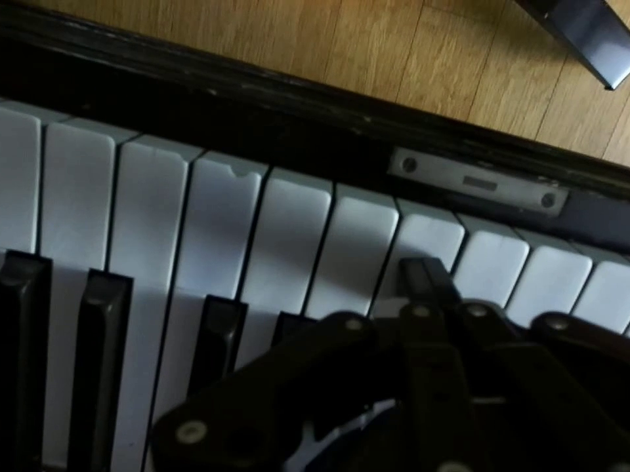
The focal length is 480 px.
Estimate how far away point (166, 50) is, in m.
0.187
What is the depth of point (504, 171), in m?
0.179
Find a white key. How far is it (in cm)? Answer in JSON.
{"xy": [431, 235], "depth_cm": 16.5}
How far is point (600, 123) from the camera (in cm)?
86.8
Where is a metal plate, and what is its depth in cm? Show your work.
Pixel: (478, 182)
Opposite edges: (391, 160), (563, 203)
Span in pixels = √((563 − 391)² + (203 − 160)²) = 177 px
Physical span ≈ 6.8 cm
Distance = focal length × physical span / span in pixels = 480 × 6.8 / 177 = 18.4 cm
